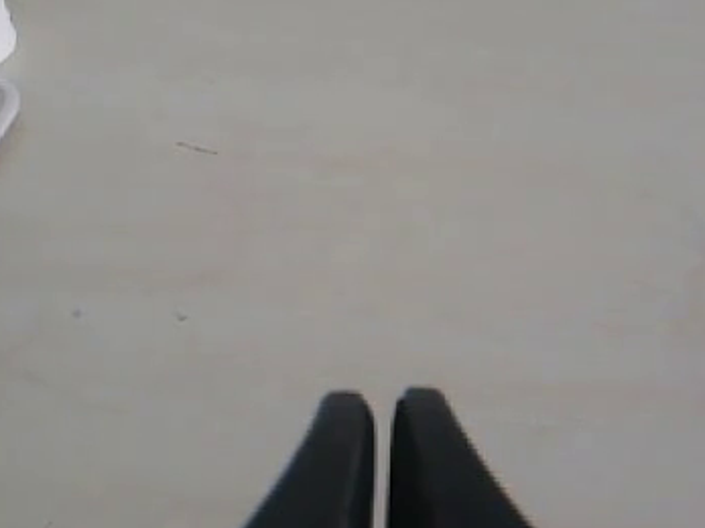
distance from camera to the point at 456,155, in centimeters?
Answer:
49 centimeters.
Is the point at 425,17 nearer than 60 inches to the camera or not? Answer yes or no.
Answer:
yes
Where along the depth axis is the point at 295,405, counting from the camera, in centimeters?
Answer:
36 centimeters, roughly.
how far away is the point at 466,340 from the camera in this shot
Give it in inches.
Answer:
I'd say 15 inches.
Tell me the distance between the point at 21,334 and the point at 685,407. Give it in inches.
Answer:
Estimated: 10 inches.
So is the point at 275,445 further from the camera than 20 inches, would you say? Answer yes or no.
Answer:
no
